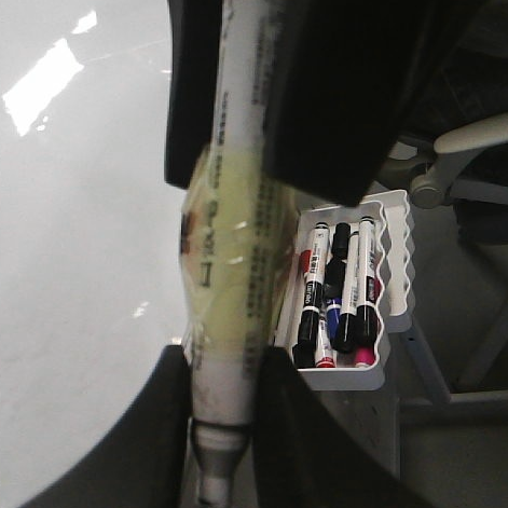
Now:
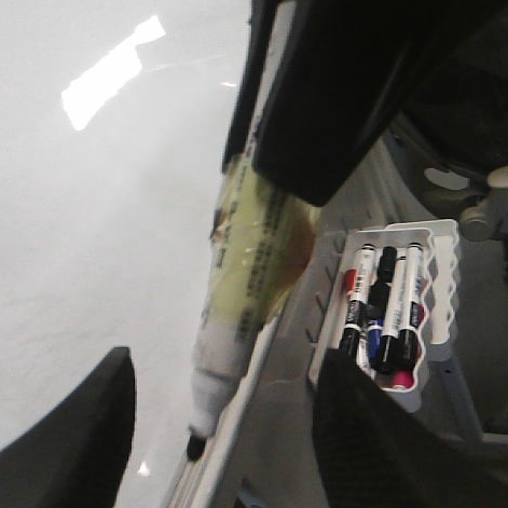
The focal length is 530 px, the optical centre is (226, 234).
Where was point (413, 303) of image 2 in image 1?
[369, 278]
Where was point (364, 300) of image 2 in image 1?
[320, 280]
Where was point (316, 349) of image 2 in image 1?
[276, 336]
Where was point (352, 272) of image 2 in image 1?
[307, 253]
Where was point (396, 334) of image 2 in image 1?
[354, 312]
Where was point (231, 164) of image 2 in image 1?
moved
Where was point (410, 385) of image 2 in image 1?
[372, 361]
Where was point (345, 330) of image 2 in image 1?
[304, 313]
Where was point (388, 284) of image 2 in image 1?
[344, 261]
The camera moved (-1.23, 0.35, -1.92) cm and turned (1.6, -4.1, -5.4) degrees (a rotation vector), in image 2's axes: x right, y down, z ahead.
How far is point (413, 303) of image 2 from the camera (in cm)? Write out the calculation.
In image 1: (369, 278)
Lens distortion: small
Without the rotation = (369, 278) rotated by (-1.6, 4.1, 5.4) degrees = (405, 309)
Parallax in x = 405 − 413 = -8 px, too small to triangulate
Estimated depth ≈ 45.2 cm
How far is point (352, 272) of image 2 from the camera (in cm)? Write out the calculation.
In image 1: (307, 253)
Lens distortion: small
Without the rotation = (307, 253) rotated by (-1.6, 4.1, 5.4) degrees = (344, 278)
Parallax in x = 344 − 352 = -8 px, too small to triangulate
Estimated depth ≈ 51.8 cm
